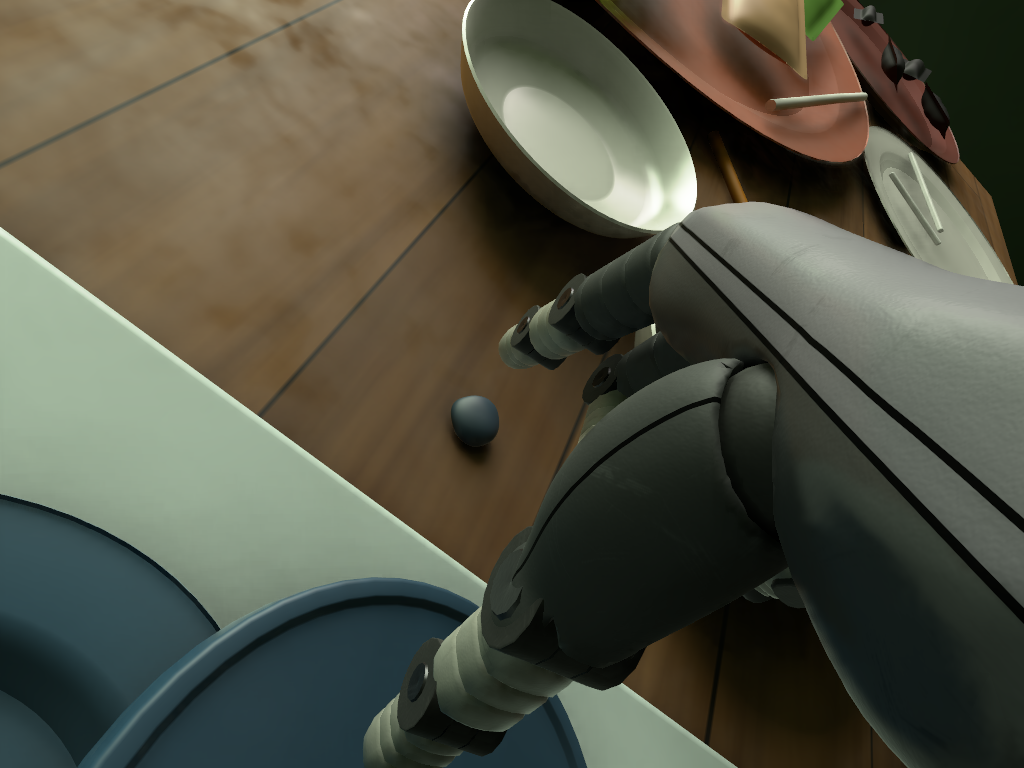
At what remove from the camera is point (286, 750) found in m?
0.140

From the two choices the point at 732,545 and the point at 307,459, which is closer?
the point at 732,545

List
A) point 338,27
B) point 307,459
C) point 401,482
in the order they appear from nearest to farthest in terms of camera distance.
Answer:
1. point 307,459
2. point 401,482
3. point 338,27

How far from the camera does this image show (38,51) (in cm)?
22.3

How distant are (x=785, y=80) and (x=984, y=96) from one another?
8.270 ft

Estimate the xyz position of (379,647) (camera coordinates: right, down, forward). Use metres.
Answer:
(-0.035, 0.069, 0.166)

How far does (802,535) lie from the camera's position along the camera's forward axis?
0.206 feet

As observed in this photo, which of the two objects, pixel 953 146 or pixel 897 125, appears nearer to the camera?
pixel 897 125

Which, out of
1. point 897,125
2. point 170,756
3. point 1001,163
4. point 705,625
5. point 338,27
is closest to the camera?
point 170,756

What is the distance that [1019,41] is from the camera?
236.4 centimetres

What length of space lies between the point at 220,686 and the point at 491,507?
0.421 feet

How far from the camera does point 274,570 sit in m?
0.184

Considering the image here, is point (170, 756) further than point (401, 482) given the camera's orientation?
No

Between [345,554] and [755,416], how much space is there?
0.156 m

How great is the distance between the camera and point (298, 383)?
226 mm

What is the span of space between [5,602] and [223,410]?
7.3 cm

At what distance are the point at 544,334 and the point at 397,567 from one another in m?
0.092

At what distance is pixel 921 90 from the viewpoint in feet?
3.632

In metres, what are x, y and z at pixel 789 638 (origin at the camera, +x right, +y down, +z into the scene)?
(0.140, 0.128, 0.319)

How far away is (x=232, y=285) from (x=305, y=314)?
0.027 metres

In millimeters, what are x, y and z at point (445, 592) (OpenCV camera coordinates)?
(-19, 61, 185)

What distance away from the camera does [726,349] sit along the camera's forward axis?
0.288 ft

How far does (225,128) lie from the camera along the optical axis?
0.837ft
